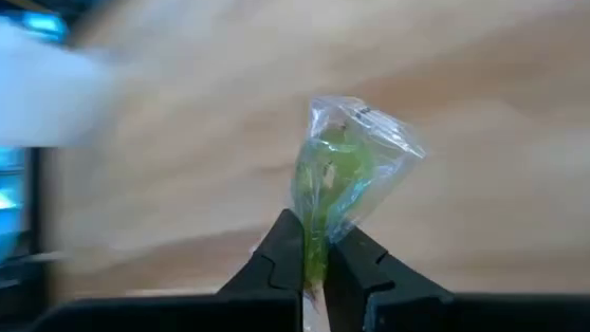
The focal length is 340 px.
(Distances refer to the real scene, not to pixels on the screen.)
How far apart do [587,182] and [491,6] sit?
97mm

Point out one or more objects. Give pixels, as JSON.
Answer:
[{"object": "candy", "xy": [347, 171]}]

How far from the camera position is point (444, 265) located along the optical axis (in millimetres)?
184

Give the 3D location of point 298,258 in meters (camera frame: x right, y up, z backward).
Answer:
(0.001, -0.020, -0.073)

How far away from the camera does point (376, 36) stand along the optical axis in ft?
0.71

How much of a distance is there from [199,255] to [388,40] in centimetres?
22.8

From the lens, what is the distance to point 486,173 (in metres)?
0.18

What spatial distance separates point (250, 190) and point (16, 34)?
0.31 m

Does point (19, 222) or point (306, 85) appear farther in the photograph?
point (19, 222)

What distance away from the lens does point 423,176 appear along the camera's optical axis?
0.19 meters

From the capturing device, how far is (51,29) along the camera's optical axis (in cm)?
49.4

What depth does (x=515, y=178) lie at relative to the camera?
16.9 cm

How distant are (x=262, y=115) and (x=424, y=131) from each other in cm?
12.3

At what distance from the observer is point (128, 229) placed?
0.37 m

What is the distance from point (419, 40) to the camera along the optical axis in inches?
7.91

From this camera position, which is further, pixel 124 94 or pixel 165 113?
pixel 124 94

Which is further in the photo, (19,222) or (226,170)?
(19,222)

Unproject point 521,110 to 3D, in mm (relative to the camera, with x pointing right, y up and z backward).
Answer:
(110, 27, -169)
